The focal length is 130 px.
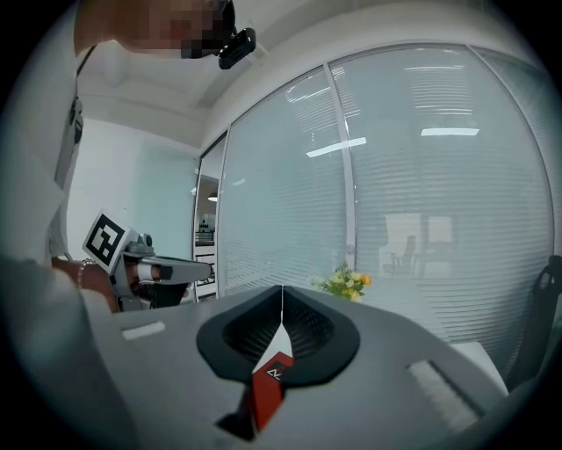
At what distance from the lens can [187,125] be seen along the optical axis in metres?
1.615

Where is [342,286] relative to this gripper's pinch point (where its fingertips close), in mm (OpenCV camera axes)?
(173, 138, 231)

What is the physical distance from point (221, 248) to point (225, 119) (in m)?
1.571

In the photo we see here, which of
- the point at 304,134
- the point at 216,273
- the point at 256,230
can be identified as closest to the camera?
the point at 304,134

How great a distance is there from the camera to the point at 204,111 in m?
1.774

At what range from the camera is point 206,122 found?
1.849 m

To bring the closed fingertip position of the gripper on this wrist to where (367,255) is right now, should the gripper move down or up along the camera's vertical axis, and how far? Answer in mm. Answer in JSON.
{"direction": "down", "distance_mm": 86}

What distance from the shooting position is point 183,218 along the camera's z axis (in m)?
1.690

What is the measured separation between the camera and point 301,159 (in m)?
0.670

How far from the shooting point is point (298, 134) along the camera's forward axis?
69.6cm

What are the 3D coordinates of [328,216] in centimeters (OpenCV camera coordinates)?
(19.7, -1.2, 56.1)

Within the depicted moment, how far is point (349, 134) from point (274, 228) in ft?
2.009

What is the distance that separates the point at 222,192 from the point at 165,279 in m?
1.160

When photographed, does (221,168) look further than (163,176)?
No

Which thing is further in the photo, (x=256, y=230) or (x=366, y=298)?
(x=256, y=230)

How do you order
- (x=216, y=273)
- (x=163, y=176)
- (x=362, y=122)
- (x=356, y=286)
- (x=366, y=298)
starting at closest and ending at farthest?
1. (x=356, y=286)
2. (x=366, y=298)
3. (x=362, y=122)
4. (x=216, y=273)
5. (x=163, y=176)

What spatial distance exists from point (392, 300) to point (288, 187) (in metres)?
0.703

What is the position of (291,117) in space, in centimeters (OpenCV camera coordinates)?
(4.7, -66.7, 74.0)

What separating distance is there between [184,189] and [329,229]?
2.072 metres

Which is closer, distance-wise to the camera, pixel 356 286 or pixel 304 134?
pixel 356 286

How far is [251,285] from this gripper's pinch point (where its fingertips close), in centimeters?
84.0

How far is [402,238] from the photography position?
381 mm

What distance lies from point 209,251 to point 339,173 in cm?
245.0

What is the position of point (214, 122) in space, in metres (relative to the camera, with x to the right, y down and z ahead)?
(-1.027, -1.440, 1.577)

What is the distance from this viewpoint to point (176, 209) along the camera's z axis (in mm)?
1613

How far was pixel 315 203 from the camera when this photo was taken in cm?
60.6

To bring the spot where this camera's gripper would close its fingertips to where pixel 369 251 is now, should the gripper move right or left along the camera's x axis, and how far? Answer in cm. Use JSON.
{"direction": "right", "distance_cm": 33.5}
